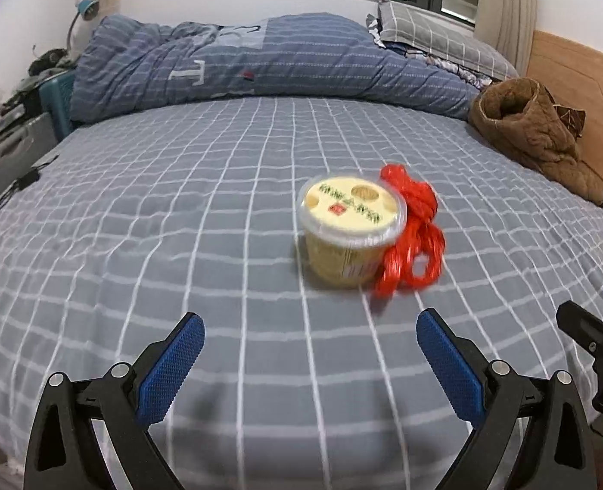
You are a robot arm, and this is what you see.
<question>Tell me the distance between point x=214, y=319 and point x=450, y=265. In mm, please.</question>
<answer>roughly 226 millimetres</answer>
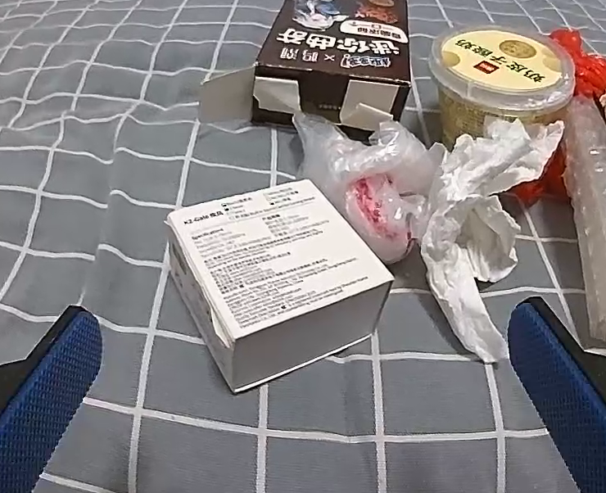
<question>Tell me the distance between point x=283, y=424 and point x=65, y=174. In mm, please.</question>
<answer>roughly 188 millimetres</answer>
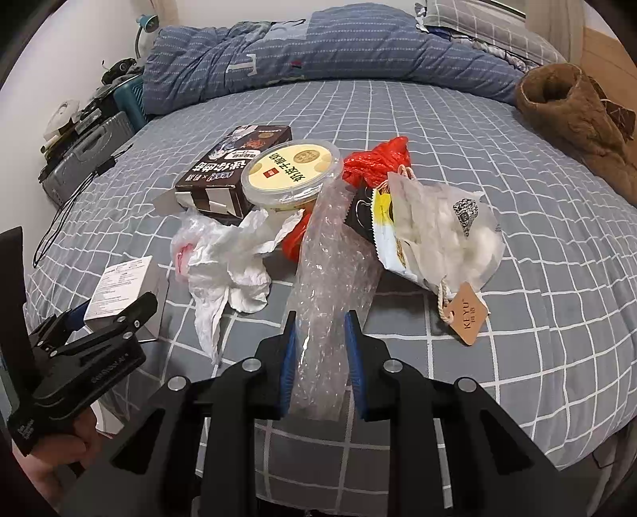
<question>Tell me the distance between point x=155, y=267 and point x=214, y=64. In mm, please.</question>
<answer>roughly 884 millimetres</answer>
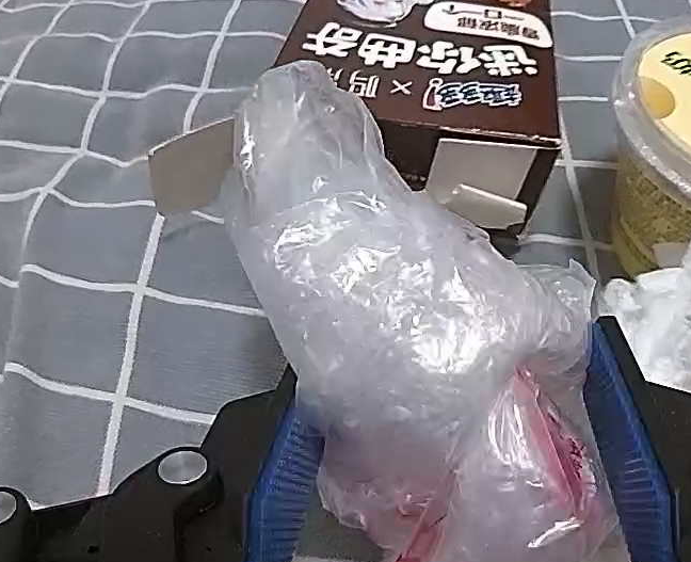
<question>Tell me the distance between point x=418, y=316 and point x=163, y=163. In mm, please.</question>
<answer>roughly 117 millimetres</answer>
